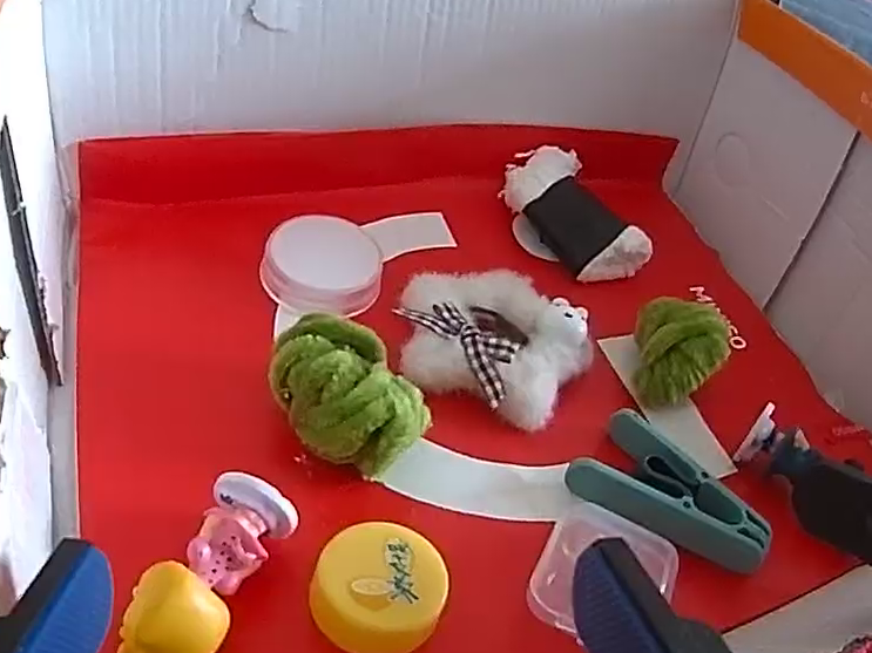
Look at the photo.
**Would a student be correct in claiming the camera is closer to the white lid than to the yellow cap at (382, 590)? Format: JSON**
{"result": "no"}

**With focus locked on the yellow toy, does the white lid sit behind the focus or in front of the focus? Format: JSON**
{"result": "behind the focus"}

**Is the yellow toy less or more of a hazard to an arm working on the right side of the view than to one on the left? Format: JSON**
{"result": "less"}

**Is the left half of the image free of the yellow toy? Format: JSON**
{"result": "no"}

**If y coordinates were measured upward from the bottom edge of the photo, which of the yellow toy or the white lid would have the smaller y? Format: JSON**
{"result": "the yellow toy"}

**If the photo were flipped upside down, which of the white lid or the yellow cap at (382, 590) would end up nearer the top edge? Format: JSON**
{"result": "the yellow cap"}

